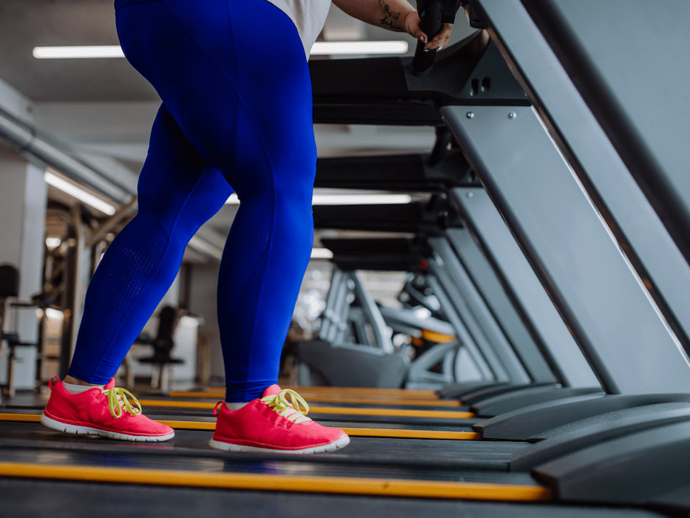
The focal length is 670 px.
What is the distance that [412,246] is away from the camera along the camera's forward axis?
6.19m

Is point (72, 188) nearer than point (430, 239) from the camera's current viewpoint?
No

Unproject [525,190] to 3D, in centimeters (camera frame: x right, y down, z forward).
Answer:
(60, -23, 223)

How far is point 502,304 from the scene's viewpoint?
3.82 metres

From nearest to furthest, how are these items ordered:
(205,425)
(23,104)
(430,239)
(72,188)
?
(205,425), (430,239), (23,104), (72,188)

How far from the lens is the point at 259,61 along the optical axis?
3.70 feet

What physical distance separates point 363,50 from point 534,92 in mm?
5119

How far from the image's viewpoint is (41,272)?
9182 mm

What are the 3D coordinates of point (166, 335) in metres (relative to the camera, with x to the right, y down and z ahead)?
(-1.99, 0.85, 7.44)

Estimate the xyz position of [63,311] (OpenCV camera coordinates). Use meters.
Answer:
(-2.10, 0.39, 4.96)

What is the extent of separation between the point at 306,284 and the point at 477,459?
17.5 m

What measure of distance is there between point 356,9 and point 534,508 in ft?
3.55

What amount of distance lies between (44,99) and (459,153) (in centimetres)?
653

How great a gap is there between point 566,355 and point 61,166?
7.60 meters

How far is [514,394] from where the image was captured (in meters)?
2.88

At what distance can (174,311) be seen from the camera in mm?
7510

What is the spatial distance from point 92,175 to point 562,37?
30.8ft

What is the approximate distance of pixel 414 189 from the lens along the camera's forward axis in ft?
12.7

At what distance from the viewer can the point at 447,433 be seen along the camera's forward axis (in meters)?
1.73

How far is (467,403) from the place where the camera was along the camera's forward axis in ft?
11.0

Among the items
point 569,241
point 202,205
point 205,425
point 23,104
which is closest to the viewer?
point 202,205

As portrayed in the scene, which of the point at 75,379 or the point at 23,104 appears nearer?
the point at 75,379

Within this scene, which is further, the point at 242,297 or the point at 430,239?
the point at 430,239
